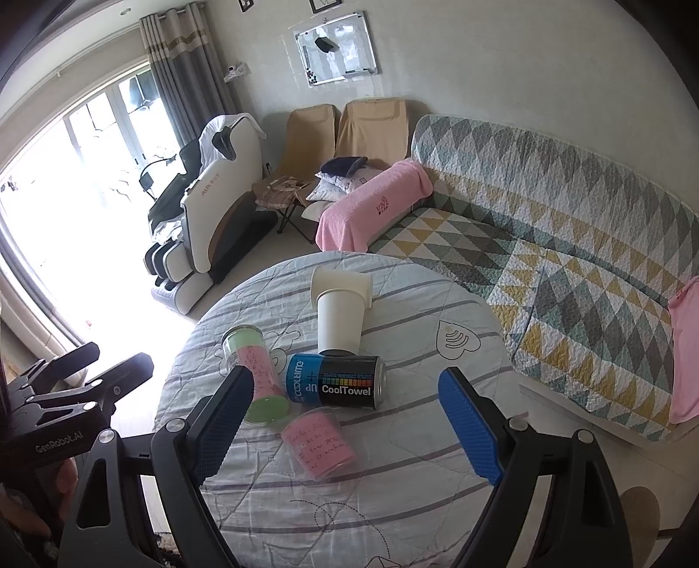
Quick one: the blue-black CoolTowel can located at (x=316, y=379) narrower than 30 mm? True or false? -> false
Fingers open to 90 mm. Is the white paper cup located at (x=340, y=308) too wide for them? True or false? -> false
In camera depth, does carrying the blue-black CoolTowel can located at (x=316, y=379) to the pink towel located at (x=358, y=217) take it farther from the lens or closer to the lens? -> farther
